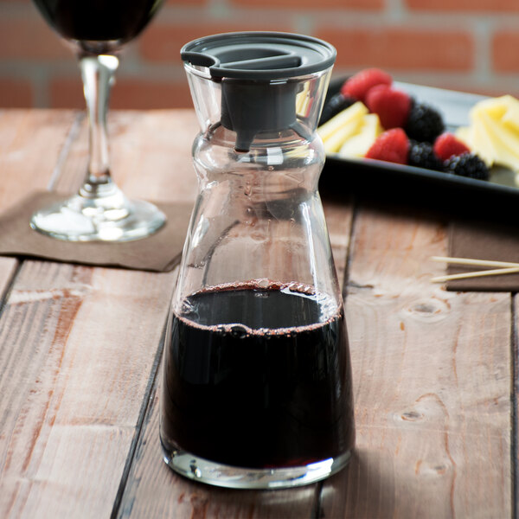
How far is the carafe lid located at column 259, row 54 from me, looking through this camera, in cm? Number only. 51.9
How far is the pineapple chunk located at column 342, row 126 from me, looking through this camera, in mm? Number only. 828
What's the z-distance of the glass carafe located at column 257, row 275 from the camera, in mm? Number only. 530
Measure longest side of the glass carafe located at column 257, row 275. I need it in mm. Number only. 177
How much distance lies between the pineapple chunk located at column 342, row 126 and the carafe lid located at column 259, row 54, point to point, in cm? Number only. 31.4
